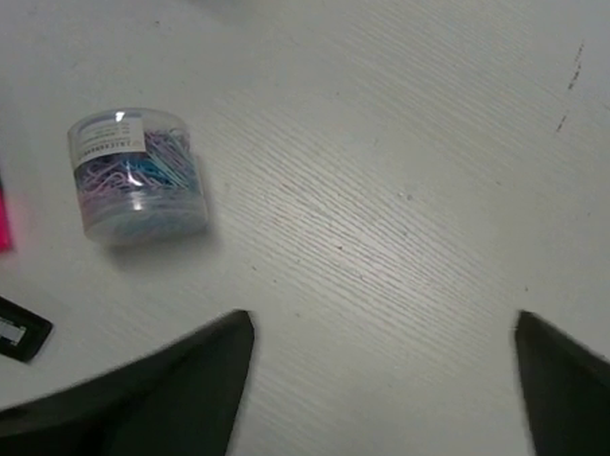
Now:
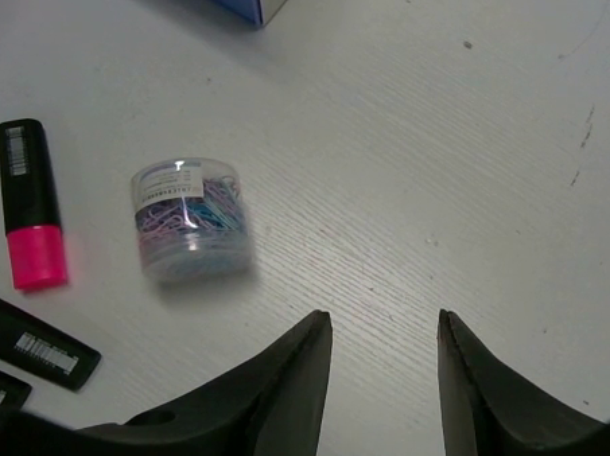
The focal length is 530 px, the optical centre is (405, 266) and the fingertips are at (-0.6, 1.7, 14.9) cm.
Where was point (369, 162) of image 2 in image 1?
[336, 109]
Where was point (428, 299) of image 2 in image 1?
[402, 257]
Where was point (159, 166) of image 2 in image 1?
[96, 117]
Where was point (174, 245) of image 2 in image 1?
[116, 205]
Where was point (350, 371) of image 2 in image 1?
[317, 335]
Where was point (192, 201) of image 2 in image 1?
[135, 156]
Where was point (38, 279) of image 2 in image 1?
out of view
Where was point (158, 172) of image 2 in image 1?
[94, 125]
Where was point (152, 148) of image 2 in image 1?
[97, 98]
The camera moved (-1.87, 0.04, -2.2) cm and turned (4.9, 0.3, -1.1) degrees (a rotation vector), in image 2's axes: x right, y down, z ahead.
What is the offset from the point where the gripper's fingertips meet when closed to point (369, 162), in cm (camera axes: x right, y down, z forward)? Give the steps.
In image 1: (336, 109)
Lens distortion: small
With the camera's turn undone = (336, 109) rotated by (-4.9, -0.3, 1.1) degrees = (337, 156)
Shift in x = 337 - 369 = -32 px
Pixels from centre = 337 - 405 = -68 px
Depth = (focal length * move right - pixels from centre * move ahead) / shift = (530 * (-1.87) - (-68) * (-2.2)) / (-32) = (-991.1 - 149.6) / (-32) = -1140.7 / (-32) = 35.6 cm
Right of the camera = (x - centre x) * depth / focal length = (369 - 405) * 35.6 / 530 = -2.4 cm
Down from the camera = (y - centre y) * depth / focal length = (162 - 266) * 35.6 / 530 = -7.0 cm
From the fingertips = (right, down, depth) - fingertips = (-2.4, -7.0, 35.6) - (-0.6, 1.7, 14.9) = (-1.8, -8.7, 20.7) cm
Between the fingers? no
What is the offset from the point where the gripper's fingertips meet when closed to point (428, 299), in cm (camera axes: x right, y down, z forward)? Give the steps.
In image 1: (402, 257)
Lens distortion: small
With the camera's turn undone = (402, 257) rotated by (-4.9, -0.3, 1.1) degrees = (399, 302)
Shift in x = 399 - 428 = -29 px
Pixels from centre = 399 - 405 = -6 px
Depth = (focal length * move right - pixels from centre * move ahead) / shift = (530 * (-1.87) - (-6) * (-2.2)) / (-29) = (-991.1 - 13.2) / (-29) = -1004.3 / (-29) = 34.6 cm
Right of the camera = (x - centre x) * depth / focal length = (428 - 405) * 34.6 / 530 = 1.5 cm
Down from the camera = (y - centre y) * depth / focal length = (299 - 266) * 34.6 / 530 = 2.2 cm
From the fingertips = (right, down, depth) - fingertips = (1.5, 2.2, 34.6) - (-0.6, 1.7, 14.9) = (2.1, 0.5, 19.7) cm
Between the fingers? no
